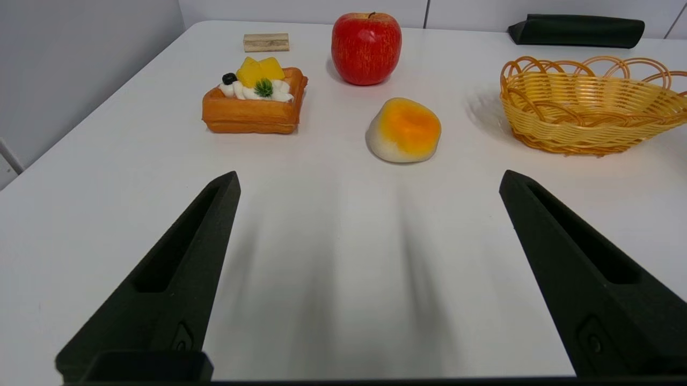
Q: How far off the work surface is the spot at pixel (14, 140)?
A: about 0.8 in
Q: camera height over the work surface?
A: about 6.8 in
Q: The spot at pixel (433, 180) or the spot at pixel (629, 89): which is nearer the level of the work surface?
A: the spot at pixel (433, 180)
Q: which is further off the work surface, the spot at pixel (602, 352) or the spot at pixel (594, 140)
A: the spot at pixel (602, 352)
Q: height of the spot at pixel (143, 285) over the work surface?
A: about 4.1 in
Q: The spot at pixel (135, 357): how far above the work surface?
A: about 4.4 in
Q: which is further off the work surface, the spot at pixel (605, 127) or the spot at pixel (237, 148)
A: the spot at pixel (605, 127)
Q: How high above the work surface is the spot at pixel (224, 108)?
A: about 1.1 in
